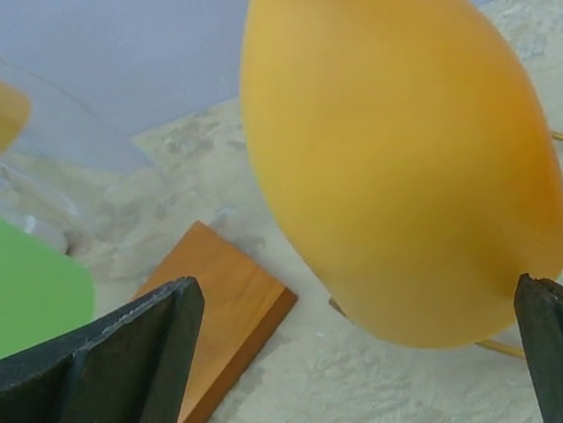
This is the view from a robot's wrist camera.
How much farther than the point at (537, 184) is the point at (478, 386) from the camera? -> The depth of the point at (478, 386) exceeds that of the point at (537, 184) by 7.4 inches.
I need the actual distance from the point at (298, 102) to the point at (478, 386), not the on-screen one. -> The point at (298, 102) and the point at (478, 386) sit about 10.2 inches from each other.
Tell me: the point at (64, 166) or the point at (172, 214), which is nearer the camera? -> Weighing the point at (64, 166) against the point at (172, 214) for camera distance, the nearer is the point at (64, 166).
Work out how far the point at (318, 86) is from the camera's viewpoint. -> In camera coordinates, the point at (318, 86) has a depth of 4.6 inches.
